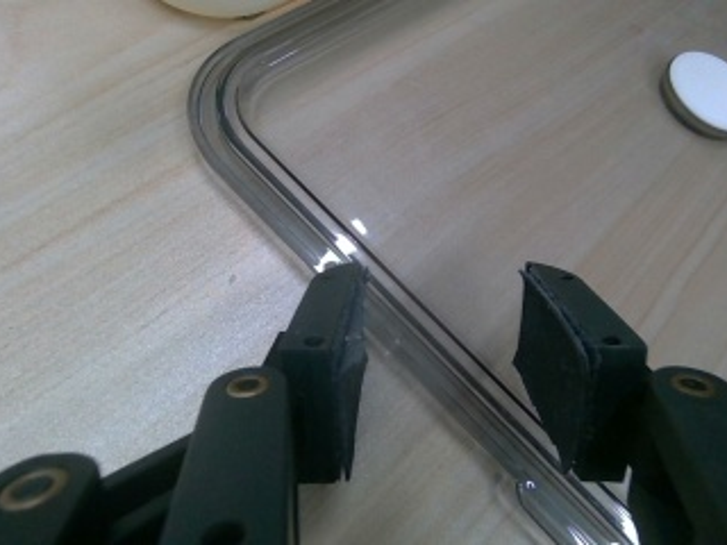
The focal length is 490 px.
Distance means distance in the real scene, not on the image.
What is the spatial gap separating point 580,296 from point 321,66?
4.01 inches

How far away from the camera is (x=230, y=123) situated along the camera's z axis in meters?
0.131

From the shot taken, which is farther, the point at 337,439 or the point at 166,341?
the point at 166,341

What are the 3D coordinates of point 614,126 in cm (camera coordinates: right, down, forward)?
(8.4, -4.9, 15.9)

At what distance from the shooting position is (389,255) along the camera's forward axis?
125 mm

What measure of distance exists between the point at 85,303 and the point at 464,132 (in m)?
0.108

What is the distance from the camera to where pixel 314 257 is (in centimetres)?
12.1

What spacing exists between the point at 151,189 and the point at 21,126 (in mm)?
33

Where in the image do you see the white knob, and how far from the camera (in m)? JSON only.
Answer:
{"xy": [712, 94], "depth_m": 0.165}

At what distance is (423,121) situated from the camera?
0.471 feet

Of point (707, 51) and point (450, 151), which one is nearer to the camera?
point (450, 151)

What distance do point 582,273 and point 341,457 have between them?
92 mm

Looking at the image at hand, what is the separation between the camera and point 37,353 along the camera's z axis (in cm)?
10.3

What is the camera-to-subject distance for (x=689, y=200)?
0.152 m

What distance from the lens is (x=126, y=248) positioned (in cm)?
11.4

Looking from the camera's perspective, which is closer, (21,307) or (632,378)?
(632,378)

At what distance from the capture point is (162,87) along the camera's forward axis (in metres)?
0.131

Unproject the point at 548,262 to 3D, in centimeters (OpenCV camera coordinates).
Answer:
(5.1, -0.3, 13.3)
